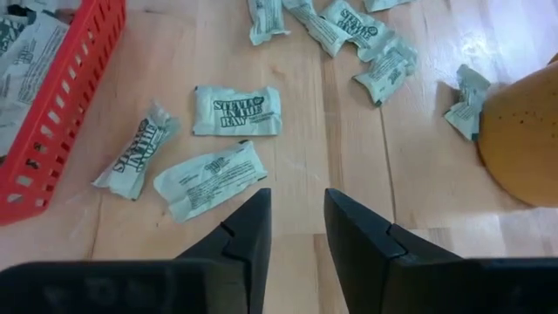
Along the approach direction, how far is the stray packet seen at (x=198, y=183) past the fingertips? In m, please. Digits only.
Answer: 0.04
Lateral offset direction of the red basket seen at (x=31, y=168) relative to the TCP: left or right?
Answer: left
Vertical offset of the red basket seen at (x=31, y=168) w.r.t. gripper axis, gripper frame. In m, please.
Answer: 0.01 up
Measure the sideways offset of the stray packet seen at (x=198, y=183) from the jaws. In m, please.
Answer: 0.05 left
